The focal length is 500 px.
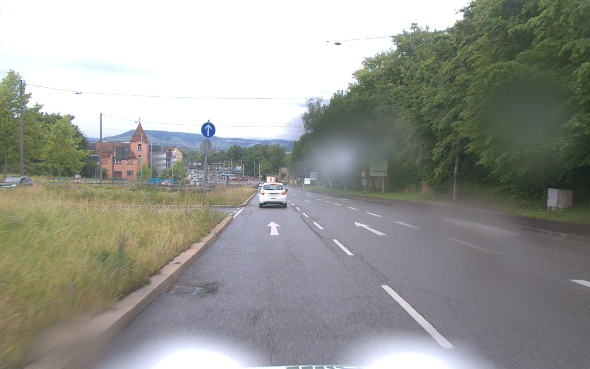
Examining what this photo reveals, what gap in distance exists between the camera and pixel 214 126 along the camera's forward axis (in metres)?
20.0

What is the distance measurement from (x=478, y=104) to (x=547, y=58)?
417 centimetres

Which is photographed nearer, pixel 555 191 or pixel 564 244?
pixel 564 244

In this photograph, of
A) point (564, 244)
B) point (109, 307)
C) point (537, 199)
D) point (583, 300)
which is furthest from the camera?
point (537, 199)

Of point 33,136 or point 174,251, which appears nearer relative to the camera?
point 174,251

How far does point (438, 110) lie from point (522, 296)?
27.8 metres

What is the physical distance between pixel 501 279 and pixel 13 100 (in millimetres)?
62947

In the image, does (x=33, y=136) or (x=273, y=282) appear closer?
(x=273, y=282)

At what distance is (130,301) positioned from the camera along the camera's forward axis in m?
5.74

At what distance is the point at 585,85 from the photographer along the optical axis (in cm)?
1467

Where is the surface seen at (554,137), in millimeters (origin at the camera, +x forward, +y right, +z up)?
(15567, 8005, 1315)

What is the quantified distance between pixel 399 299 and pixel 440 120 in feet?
88.5

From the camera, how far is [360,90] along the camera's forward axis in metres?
62.0

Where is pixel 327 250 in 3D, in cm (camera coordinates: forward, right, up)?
(1140, 63, -150)

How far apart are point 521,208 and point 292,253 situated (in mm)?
16271

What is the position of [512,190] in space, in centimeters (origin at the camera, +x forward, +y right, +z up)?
(2926, 1252, -48)

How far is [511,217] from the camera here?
19.9 m

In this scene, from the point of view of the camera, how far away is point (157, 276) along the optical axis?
7.38 m

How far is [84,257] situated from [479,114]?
23.1 meters

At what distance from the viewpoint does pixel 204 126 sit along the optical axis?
64.9 ft

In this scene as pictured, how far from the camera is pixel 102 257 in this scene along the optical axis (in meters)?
6.31

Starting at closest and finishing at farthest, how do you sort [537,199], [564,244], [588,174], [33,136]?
[564,244], [588,174], [537,199], [33,136]

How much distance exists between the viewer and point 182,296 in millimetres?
6689
